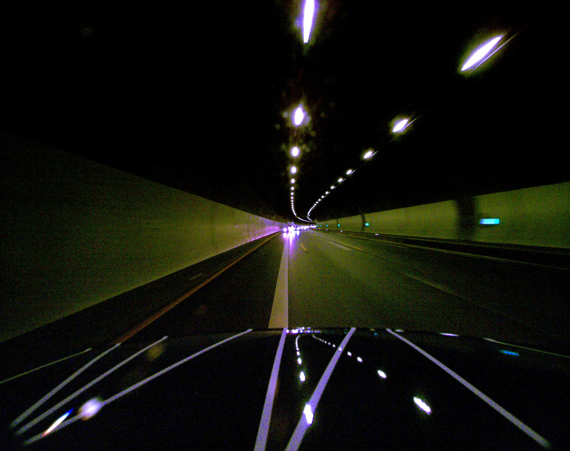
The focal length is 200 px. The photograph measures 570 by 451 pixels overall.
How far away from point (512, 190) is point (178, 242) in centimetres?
1692

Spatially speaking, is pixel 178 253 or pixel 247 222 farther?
pixel 247 222

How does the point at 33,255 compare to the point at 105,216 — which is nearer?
the point at 33,255

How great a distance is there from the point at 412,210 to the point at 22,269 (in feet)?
78.6

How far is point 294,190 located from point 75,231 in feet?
98.0

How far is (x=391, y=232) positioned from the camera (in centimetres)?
2425

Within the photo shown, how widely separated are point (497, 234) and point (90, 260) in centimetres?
1844

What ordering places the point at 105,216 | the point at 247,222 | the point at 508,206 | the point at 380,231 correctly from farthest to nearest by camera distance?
the point at 380,231
the point at 247,222
the point at 508,206
the point at 105,216

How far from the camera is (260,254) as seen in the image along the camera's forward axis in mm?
12032

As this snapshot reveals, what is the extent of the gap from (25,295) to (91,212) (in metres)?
1.79

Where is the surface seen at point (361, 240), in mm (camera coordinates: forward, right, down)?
(19815, 7478, 1224)

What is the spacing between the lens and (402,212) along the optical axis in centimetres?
2182

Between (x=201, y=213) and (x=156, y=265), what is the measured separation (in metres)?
3.97

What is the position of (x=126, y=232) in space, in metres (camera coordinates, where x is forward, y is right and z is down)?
(5.27, -4.21, 0.13)

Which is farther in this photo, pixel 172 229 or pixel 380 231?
pixel 380 231

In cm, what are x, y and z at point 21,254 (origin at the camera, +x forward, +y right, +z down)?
(320, -423, 43)

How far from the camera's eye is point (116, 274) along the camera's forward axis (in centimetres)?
483

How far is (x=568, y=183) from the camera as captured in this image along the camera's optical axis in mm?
8736

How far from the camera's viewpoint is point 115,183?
4747 mm

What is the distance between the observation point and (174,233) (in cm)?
748

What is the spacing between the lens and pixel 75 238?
13.2 ft

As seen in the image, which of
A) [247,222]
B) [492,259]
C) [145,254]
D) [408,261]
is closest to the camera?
[145,254]

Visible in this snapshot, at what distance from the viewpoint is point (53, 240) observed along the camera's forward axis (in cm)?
364
